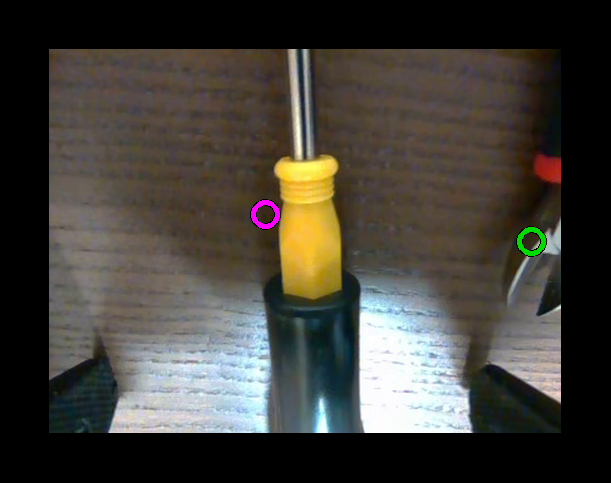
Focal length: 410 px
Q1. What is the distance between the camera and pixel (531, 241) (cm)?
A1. Pixel (531, 241) sits about 7.8cm away.

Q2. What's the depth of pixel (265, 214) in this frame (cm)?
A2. About 8.2cm.

